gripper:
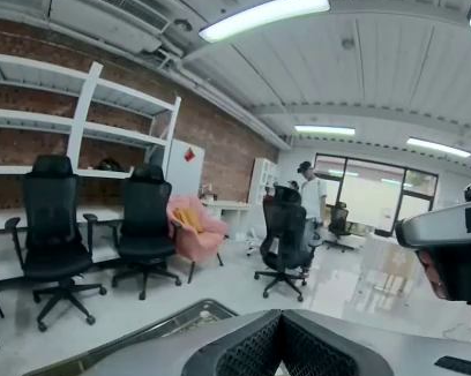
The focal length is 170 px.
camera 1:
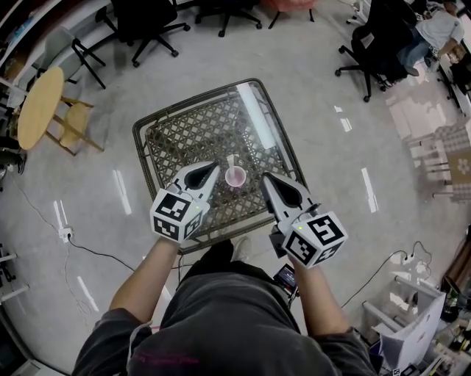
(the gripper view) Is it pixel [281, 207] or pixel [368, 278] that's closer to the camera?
The nearer one is pixel [281, 207].
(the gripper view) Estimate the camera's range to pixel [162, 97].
Its depth is about 8.3 feet.
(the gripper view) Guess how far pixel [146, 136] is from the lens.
Maybe 6.1 feet.
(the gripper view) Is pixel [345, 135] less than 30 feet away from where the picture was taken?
Yes
